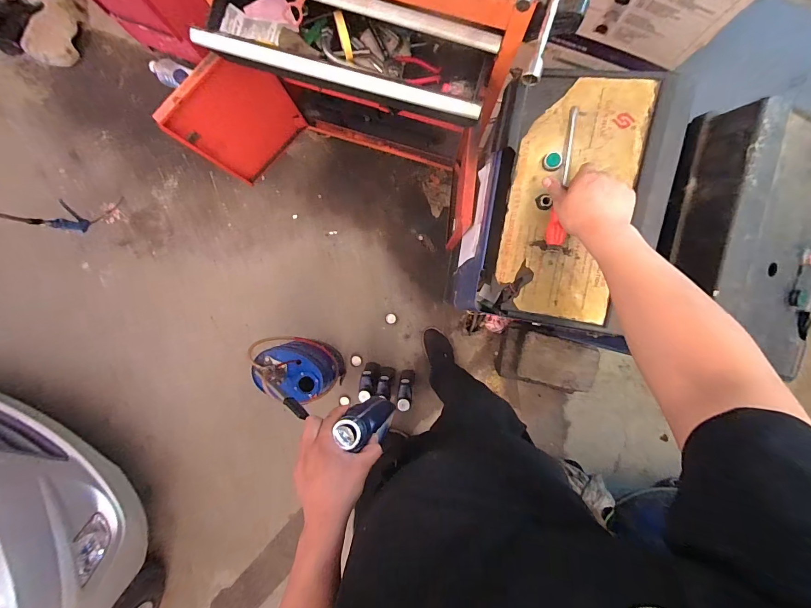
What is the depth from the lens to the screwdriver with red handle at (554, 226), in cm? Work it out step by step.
Edge pixels: (577, 107), (554, 247)
Actual span parallel to the image plane ≈ 24.4 cm
Apparent span = √((577 − 554)² + (247 − 107)²) = 142 px
Focal length ≈ 350 px
Depth = focal length × actual span ÷ apparent span = 350 × 24.4 ÷ 142 = 60.1 cm
